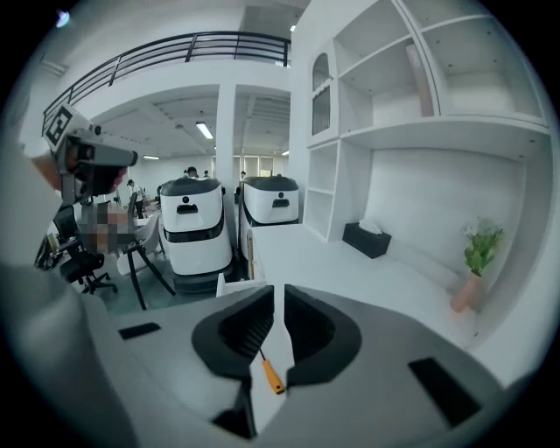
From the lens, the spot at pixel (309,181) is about 31.7 inches away.
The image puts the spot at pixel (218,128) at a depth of 53.7 inches.
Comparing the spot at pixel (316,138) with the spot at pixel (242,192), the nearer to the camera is the spot at pixel (316,138).
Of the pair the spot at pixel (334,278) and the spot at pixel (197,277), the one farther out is the spot at pixel (197,277).
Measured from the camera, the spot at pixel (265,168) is 162.2 inches away.
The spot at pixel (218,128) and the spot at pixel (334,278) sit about 75.8 inches from each other.
